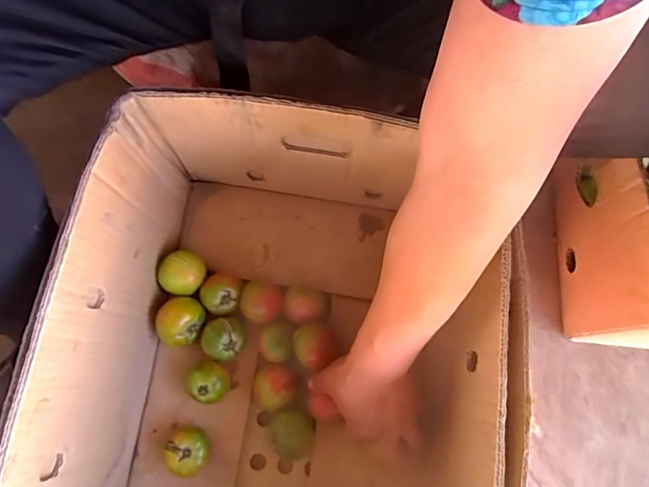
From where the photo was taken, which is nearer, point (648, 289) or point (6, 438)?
point (6, 438)

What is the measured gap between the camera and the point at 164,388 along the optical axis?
548mm

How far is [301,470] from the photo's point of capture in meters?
0.538

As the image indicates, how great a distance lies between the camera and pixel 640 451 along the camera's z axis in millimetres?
550

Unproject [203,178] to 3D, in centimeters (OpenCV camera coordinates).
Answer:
(-15.0, -8.1, 58.2)

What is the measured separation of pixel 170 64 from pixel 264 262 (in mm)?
257

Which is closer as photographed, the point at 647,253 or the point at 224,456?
the point at 647,253

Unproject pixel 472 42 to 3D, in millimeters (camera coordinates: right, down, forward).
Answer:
(69, -94, 218)

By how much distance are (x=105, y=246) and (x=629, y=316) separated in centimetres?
49.3

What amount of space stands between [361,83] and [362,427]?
37.8 cm

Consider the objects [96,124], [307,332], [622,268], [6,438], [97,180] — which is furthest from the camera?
[96,124]

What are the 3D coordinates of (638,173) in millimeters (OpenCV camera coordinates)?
(273, -61, 407)

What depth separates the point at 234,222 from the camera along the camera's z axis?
1.895ft

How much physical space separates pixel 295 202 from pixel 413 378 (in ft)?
0.863

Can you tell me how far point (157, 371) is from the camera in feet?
1.791

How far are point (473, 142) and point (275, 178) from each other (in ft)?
1.155

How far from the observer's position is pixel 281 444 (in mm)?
514

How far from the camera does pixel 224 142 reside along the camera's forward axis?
1.592 ft

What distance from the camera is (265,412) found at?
551mm

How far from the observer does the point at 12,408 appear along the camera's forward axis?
34.2cm

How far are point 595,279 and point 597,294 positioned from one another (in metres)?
0.015

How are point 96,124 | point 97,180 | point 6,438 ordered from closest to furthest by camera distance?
point 6,438
point 97,180
point 96,124
